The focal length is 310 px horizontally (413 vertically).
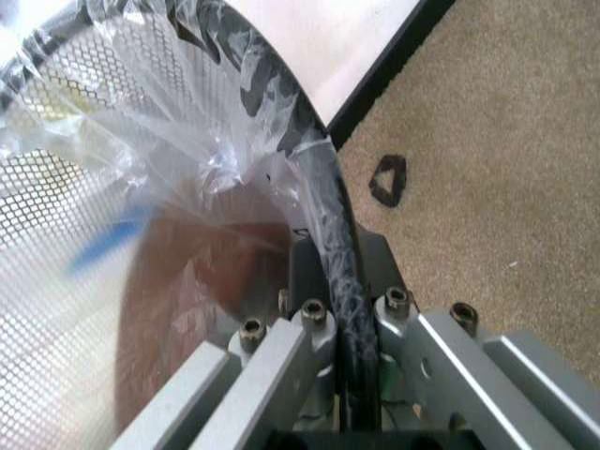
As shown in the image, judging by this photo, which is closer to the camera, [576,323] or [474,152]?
[576,323]

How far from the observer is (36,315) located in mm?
180

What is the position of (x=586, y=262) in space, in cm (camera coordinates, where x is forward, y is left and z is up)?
(32.3, -30.9, -2.8)

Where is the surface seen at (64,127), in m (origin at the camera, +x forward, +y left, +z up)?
(0.153, 0.119, 0.038)

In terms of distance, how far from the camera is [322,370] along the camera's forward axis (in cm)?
8.8

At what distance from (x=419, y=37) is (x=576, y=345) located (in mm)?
388

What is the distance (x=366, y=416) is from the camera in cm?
8.9

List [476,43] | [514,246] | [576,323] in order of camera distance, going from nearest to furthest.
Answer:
[576,323]
[514,246]
[476,43]

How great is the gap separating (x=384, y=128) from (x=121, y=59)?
1.494 ft

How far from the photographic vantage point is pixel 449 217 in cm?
42.5

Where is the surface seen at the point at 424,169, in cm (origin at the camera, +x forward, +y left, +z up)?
(46.3, -19.3, 6.7)

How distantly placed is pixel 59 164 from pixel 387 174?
1.434ft

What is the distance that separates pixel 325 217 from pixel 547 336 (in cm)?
36.4

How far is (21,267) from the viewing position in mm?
171

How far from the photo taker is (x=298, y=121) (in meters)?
0.10

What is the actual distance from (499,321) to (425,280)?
0.312 feet

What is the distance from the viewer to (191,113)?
0.479 feet

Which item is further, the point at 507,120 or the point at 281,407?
the point at 507,120

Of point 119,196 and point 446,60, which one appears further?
point 446,60

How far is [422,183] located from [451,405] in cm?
42.7

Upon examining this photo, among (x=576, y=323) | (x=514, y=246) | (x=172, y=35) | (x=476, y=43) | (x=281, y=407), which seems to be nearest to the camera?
(x=281, y=407)

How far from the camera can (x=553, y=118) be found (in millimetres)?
374

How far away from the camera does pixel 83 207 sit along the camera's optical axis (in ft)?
0.58
